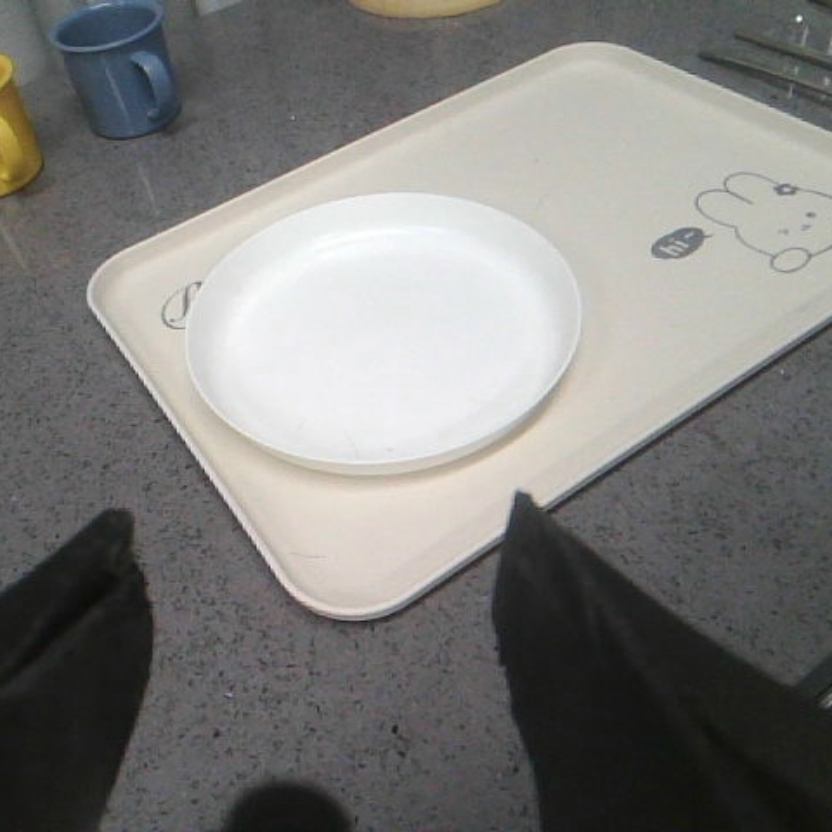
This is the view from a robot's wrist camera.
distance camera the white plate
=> about 16.1 in
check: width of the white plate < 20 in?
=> yes
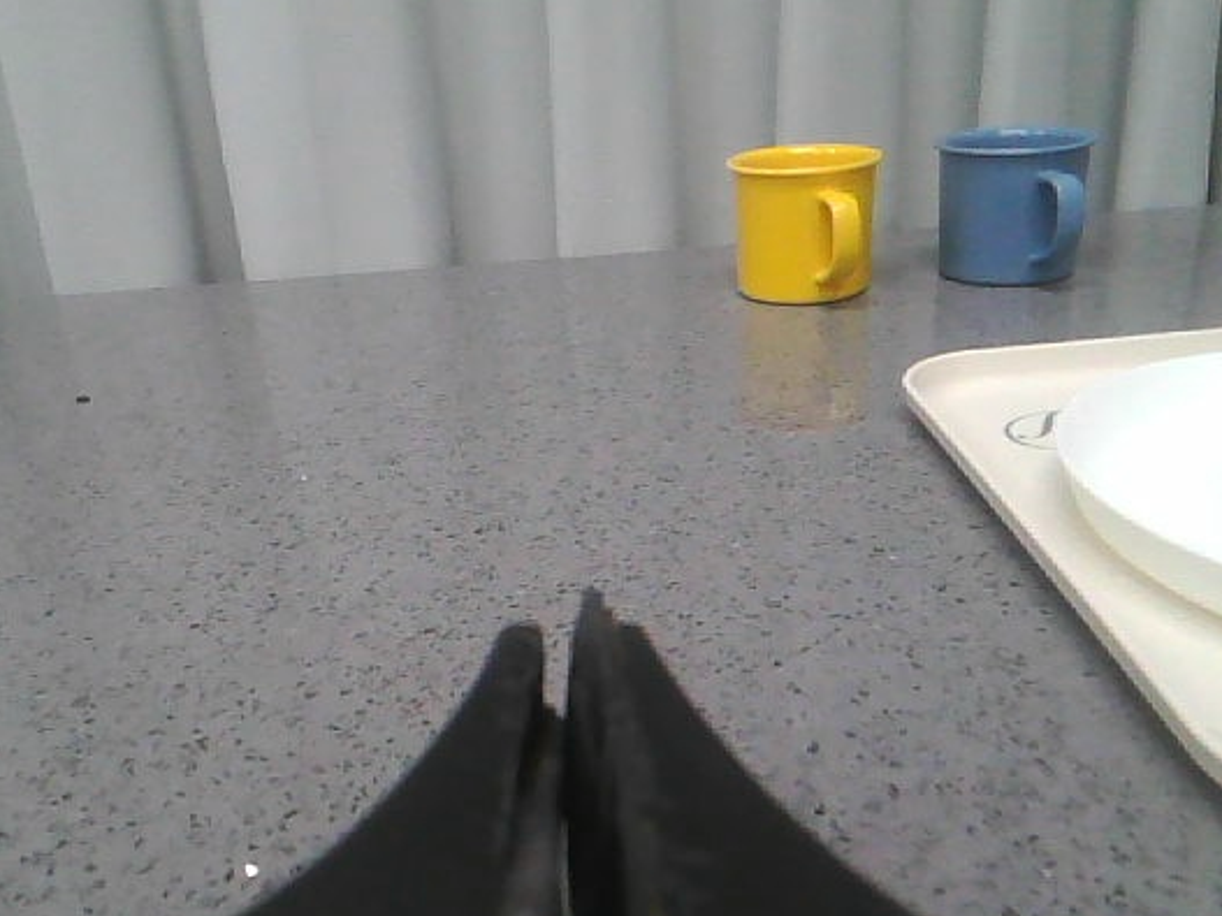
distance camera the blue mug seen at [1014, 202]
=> about 21.5 in
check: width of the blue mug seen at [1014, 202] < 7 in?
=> yes
